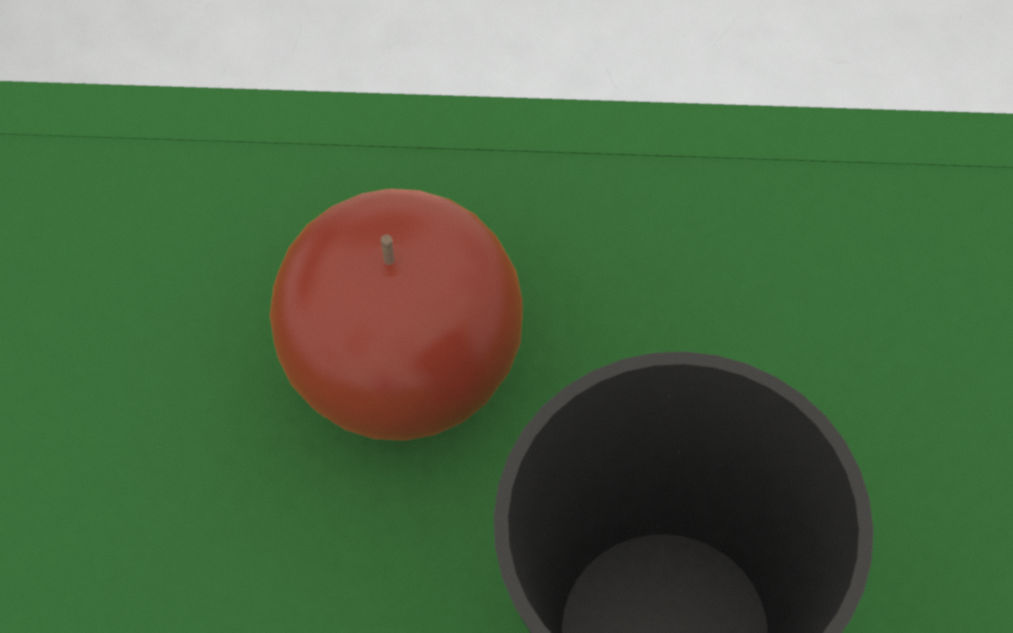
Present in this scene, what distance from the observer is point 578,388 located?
446 millimetres

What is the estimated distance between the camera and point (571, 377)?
20.98 inches

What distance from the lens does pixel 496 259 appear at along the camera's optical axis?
49.7 centimetres

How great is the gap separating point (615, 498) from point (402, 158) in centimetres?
12.4

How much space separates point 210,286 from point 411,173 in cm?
6.2

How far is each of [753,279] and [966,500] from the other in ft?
0.26

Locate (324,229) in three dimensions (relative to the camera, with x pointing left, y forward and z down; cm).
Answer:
(4.3, 49.4, -2.1)

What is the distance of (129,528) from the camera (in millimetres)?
517

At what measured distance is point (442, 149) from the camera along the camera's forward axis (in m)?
0.56

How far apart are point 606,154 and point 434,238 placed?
8.9cm

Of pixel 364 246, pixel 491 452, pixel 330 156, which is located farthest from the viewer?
pixel 330 156

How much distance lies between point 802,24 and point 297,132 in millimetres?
1495

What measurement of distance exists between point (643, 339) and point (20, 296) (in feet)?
0.54

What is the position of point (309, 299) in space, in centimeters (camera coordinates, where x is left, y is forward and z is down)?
(4.6, 48.7, -0.4)

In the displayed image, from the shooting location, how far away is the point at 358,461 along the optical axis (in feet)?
1.72

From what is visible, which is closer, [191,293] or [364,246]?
[364,246]

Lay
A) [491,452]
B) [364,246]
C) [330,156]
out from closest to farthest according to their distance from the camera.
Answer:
[364,246], [491,452], [330,156]

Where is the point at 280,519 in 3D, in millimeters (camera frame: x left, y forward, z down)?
(56, 517, 50)

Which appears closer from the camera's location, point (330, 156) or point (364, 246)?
point (364, 246)

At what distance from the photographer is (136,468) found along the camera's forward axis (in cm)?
52.4

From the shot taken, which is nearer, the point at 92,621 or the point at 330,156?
the point at 92,621

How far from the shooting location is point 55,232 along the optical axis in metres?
0.55

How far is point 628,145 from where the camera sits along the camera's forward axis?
0.56 metres
